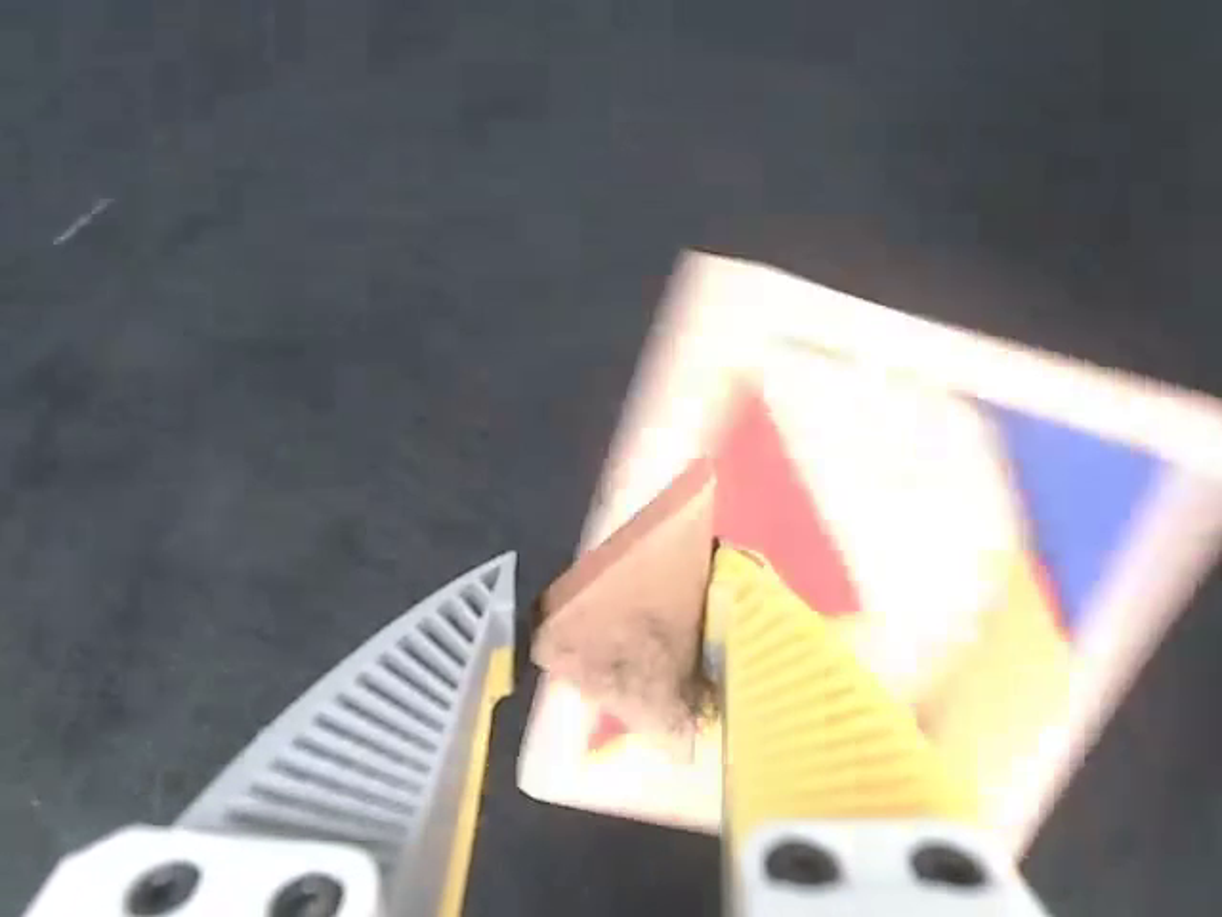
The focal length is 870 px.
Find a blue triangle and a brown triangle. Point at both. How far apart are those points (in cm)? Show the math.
Blue triangle: pixel (1083, 482), depth ≈ 17.8 cm
Brown triangle: pixel (617, 635), depth ≈ 11.9 cm
Offset across the image ≈ 9.9 cm
Depth offset = 17.8 − 11.9 = 5.9 cm
Distance = √(offset across the image² + depth offset²) = √(9.9² + 5.9²) = 11.5 cm
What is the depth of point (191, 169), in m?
0.149
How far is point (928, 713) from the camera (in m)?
0.193
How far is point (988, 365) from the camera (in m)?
0.170
